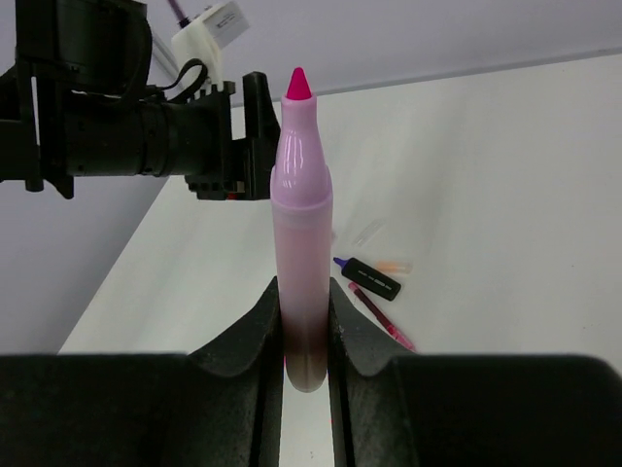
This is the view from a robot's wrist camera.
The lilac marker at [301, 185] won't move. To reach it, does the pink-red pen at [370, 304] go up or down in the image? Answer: Up.
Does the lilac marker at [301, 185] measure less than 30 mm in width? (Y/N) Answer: Y.
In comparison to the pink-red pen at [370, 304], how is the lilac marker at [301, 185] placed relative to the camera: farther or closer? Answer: Closer.
